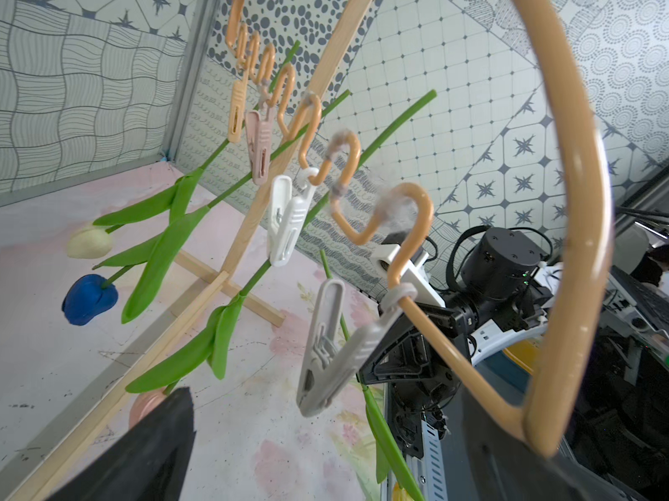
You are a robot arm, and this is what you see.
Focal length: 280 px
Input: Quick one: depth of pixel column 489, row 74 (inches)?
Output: 23 in
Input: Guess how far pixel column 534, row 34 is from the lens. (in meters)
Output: 0.06 m
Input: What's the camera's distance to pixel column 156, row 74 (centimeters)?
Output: 60 cm
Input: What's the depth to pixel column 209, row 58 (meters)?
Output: 0.67 m
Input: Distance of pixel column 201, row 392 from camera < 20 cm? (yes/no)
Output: no
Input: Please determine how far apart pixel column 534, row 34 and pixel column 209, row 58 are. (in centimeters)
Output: 80 cm
